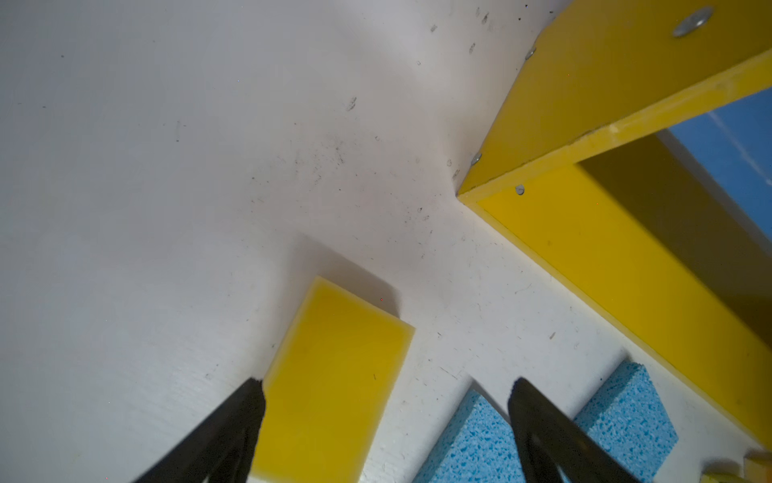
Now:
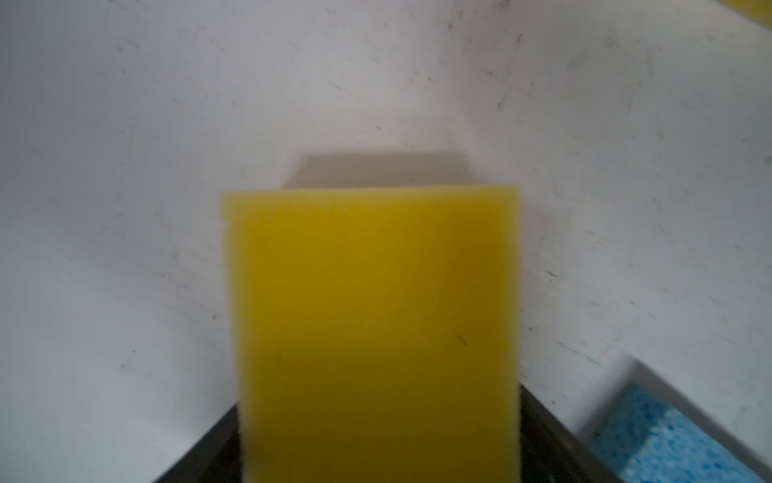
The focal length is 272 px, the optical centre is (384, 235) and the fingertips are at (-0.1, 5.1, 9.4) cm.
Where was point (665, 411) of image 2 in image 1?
[478, 397]
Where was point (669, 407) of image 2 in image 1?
[480, 395]
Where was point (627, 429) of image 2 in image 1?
[466, 409]
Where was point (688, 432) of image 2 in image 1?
[487, 406]
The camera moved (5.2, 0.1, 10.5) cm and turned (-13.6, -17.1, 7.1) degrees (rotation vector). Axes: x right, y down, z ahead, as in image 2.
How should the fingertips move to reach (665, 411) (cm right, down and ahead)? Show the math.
In image 1: (478, 397)
Lens distortion: small, but non-square pixels can throw off triangulation
Depth: about 8.4 cm
Right of the camera: about 8.7 cm
Down from the camera: about 5.1 cm
From the fingertips = (right, down, depth) - fingertips = (8.7, 5.1, 8.4) - (-0.1, 5.1, 9.4) = (8.8, 0.0, -1.0) cm
If I closed now, would that point be between the fingertips? no
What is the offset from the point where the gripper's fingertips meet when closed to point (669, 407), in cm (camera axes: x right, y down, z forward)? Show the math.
In image 1: (480, 395)
Lens distortion: small, but non-square pixels can throw off triangulation
Depth: about 8.4 cm
Right of the camera: about 8.8 cm
Down from the camera: about 5.0 cm
From the fingertips = (right, down, depth) - fingertips = (8.8, 5.0, 8.4) - (-0.1, 5.1, 9.4) = (8.9, -0.1, -1.0) cm
If I closed now, would that point be between the fingertips? no
